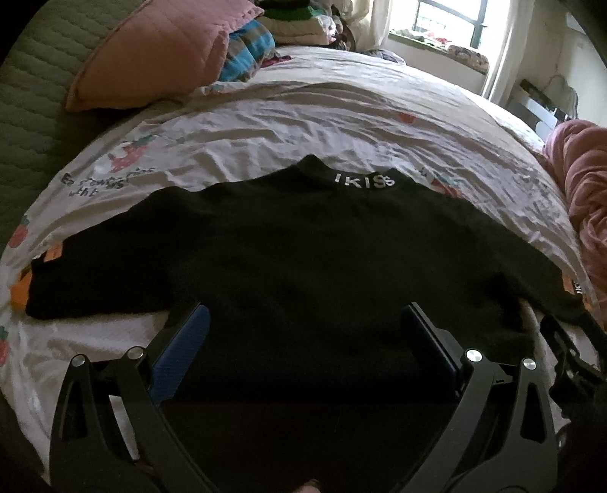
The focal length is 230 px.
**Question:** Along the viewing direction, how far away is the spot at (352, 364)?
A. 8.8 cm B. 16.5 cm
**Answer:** B

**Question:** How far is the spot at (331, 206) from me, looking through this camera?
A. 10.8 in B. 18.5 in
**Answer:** A

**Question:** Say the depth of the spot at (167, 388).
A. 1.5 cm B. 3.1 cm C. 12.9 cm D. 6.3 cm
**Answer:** D

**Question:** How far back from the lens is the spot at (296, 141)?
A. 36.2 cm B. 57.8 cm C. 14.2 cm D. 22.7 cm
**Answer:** A

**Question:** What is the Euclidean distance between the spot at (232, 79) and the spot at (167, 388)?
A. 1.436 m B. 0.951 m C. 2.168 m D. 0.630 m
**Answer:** D

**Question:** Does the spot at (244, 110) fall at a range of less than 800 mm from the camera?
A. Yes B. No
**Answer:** A

